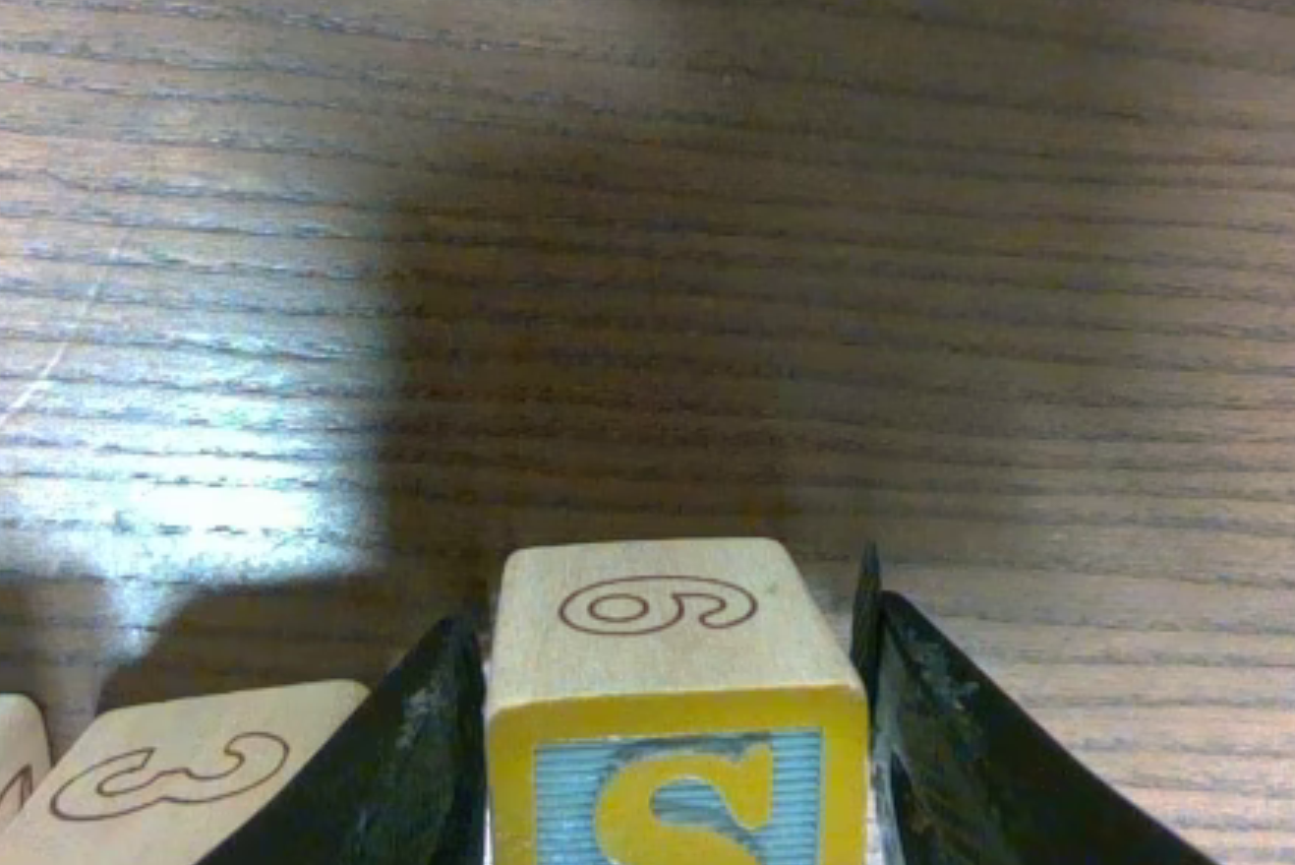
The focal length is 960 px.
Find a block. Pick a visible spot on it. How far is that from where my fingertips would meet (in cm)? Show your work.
Where the fingertips would meet: at (649, 695), depth ≈ 9.5 cm
Block: at (676, 727), depth ≈ 7.6 cm
Forward = object depth - fingertip depth = 7.6 - 9.5 = -1.9 cm
Right of the fingertips ≈ 0.2 cm
Down from the fingertips ≈ -0.4 cm
Straight-line distance = √(forward² + right² + down²) = √((-1.9)² + 0.2² + (-0.4)²) = 2.0 cm
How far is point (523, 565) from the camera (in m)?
0.096
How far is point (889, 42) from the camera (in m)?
0.095
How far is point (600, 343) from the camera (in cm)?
9.7
